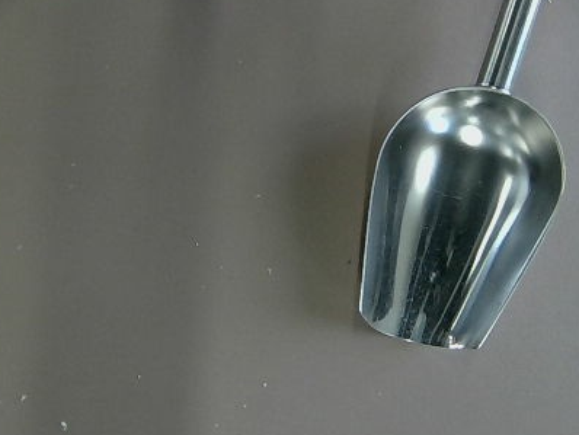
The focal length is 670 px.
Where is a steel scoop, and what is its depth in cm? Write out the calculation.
Pixel: (467, 185)
Edge pixels: (422, 102), (562, 161)
Size in the image = √((562 - 422)² + (161 - 102)²) = 152 px
Actual size ≈ 7.8 cm
Distance from the camera = focal length · actual size / size in the image = 670 · 7.8 / 152 = 34.4 cm
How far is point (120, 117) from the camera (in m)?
0.382
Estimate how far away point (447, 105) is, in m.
0.350
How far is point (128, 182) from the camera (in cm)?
38.1
